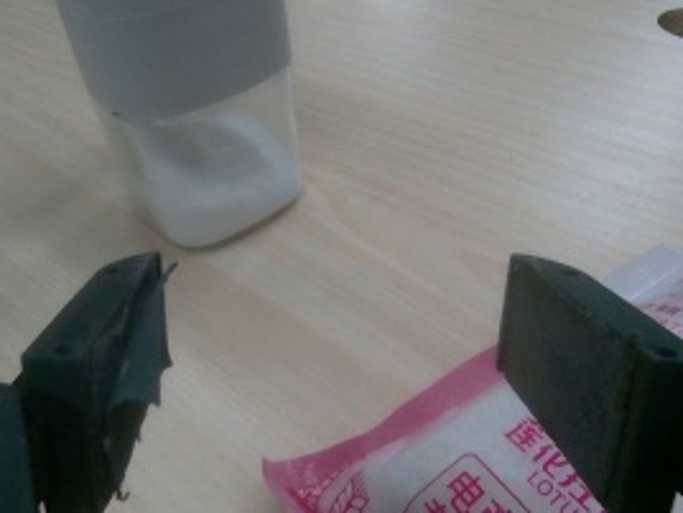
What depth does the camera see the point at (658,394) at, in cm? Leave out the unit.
6.7
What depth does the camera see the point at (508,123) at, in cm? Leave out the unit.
29.5
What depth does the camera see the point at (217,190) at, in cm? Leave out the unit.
21.8
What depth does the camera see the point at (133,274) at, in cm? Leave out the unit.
8.5
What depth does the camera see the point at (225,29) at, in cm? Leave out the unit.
17.4
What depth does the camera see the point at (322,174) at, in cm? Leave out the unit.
26.8
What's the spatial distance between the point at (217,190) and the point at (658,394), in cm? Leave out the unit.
17.8
